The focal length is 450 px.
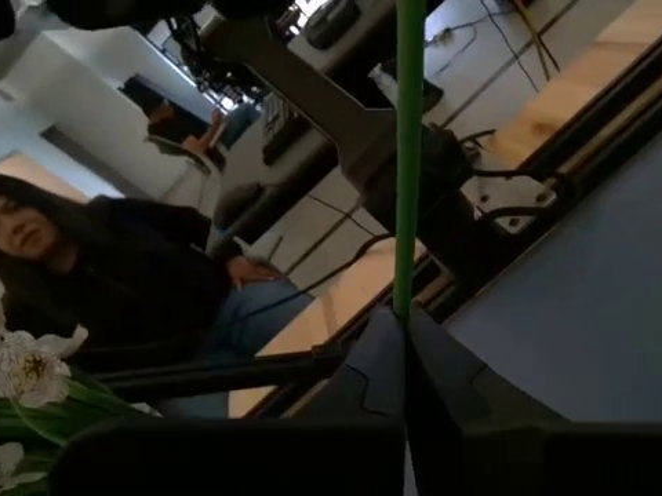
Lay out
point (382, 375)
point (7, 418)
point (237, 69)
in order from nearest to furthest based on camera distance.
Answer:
point (382, 375) → point (7, 418) → point (237, 69)

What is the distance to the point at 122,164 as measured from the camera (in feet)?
16.75

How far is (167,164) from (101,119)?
30.85 inches

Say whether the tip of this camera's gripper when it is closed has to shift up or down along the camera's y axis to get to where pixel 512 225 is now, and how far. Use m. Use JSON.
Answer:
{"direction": "up", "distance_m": 0.039}

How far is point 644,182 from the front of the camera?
0.33 m

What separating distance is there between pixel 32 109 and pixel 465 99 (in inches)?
180.57

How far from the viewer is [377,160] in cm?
33.3

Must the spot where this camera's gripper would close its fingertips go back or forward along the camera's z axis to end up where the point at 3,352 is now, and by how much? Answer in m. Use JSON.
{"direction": "forward", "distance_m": 0.109}

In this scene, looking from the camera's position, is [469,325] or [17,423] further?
[469,325]

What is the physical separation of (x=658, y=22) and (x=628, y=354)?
1.168 ft

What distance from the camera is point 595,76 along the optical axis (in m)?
0.45

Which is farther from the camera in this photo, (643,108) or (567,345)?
(643,108)

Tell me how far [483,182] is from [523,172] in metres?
0.04

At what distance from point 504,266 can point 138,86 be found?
4923 millimetres

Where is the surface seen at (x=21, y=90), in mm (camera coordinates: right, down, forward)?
(-3165, -1619, 4775)

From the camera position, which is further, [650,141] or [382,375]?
[650,141]

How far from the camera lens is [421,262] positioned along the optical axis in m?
0.45

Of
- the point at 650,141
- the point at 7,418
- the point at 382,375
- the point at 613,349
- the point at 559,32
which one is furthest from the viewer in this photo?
the point at 559,32

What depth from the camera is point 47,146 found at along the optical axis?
5016mm

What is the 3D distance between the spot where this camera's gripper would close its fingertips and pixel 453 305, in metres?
0.30

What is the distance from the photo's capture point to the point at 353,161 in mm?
343

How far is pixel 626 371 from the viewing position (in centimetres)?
26.2

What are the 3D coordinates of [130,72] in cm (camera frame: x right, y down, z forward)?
(-206.8, -182.1, 476.2)

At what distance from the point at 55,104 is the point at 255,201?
5.04m

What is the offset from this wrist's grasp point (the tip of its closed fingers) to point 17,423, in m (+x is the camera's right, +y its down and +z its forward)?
(-0.162, 0.062, 0.106)

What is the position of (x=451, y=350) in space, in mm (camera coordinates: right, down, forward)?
(22, 18, 79)

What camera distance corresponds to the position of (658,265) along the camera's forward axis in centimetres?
28.5
